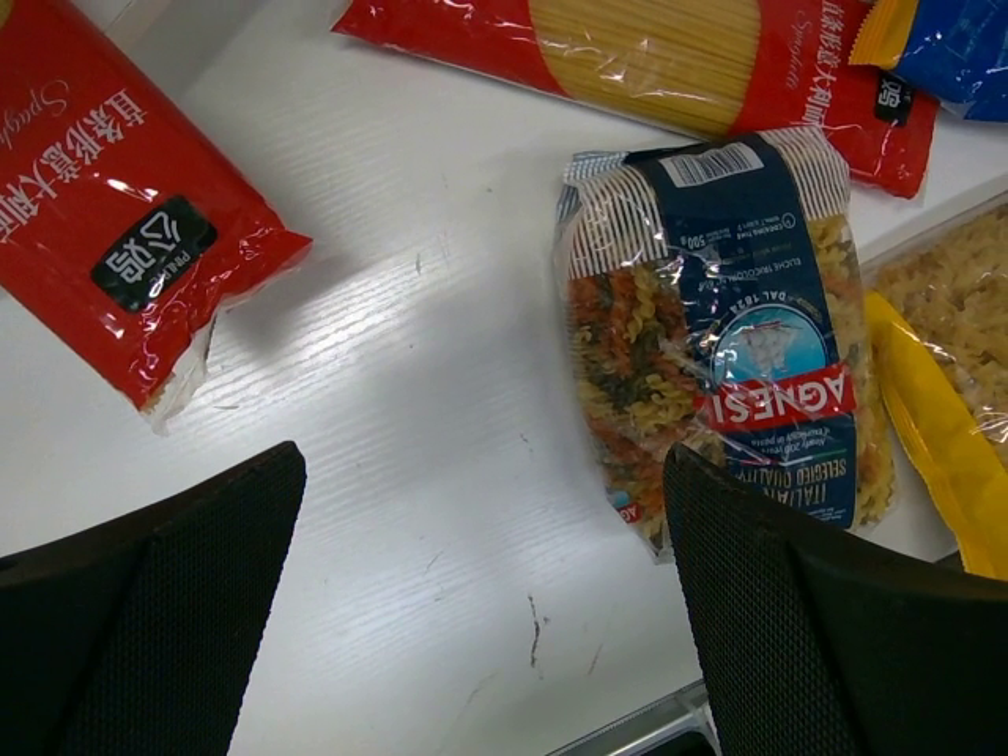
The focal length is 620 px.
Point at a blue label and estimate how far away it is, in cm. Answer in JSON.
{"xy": [778, 386], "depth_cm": 26.1}
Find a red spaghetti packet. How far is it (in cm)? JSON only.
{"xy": [134, 232], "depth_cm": 19.8}
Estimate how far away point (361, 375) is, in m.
0.305
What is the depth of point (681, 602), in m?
0.338
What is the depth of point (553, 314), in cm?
31.2
